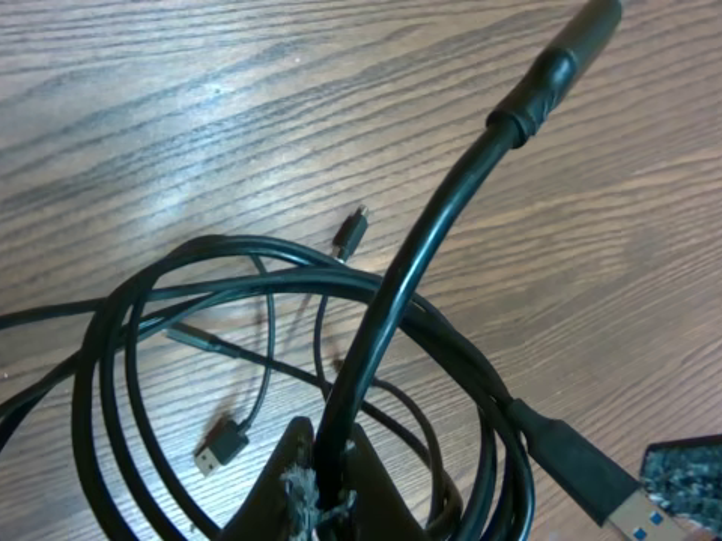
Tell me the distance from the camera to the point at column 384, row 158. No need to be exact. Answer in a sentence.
Seen from the camera, the point at column 384, row 158 lies at a depth of 279 mm.
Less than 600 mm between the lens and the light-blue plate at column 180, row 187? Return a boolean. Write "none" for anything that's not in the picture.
none
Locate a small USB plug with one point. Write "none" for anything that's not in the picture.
column 220, row 448
